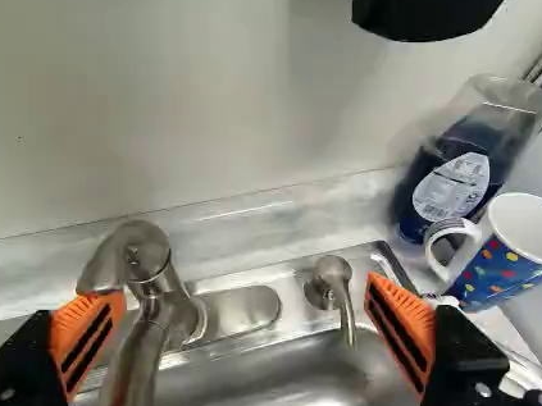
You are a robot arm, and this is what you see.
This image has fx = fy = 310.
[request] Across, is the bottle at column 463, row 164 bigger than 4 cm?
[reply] yes
